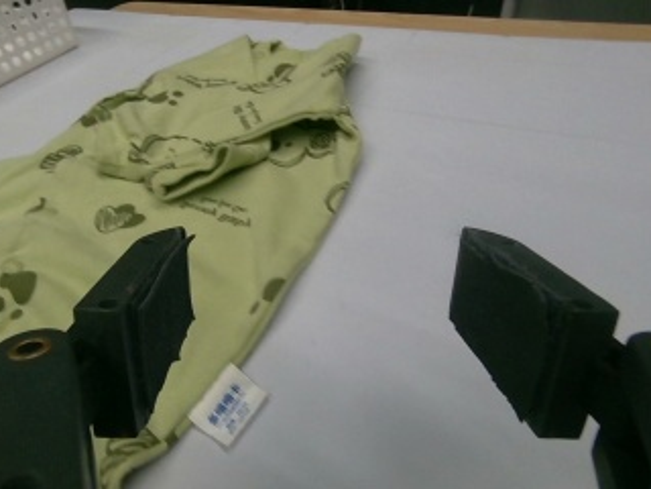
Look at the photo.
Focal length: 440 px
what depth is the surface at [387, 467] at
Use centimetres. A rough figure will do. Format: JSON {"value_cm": 15}
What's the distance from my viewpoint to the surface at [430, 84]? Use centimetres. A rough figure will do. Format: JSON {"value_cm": 35}
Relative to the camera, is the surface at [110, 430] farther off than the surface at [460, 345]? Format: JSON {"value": false}
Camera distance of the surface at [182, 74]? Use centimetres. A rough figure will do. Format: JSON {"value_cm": 35}
